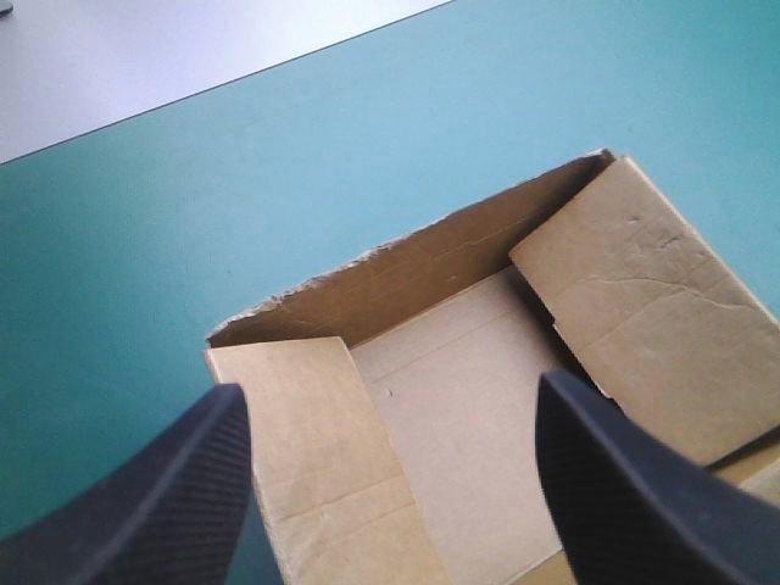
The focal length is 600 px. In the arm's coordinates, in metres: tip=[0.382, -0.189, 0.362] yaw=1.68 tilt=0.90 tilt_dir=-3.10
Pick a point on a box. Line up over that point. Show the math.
Box: at (388, 374)
Spot straight below the gripper: (351, 559)
Error right in the image: about 0.025 m
Error up in the image: about 0.114 m
Image right, in the arm's axes = (cos(yaw), sin(yaw)) = (cos(1.68), sin(1.68)) = (-0.109, 0.994)
Image up, in the arm's axes = (-sin(yaw), cos(yaw)) = (-0.994, -0.109)
Move = error right * image right + error up * image up = 0.025 * (-0.109, 0.994) + 0.114 * (-0.994, -0.109) = (-0.116, 0.012) m
Goal = tip + move = (0.382, -0.189) + (-0.116, 0.012) = (0.266, -0.177) m
Distance to move = sqrt((-0.116)^2 + 0.012^2) = 0.117 m
Lined up before moving (within 0.02 m)? 0.117 >= 0.02, so no
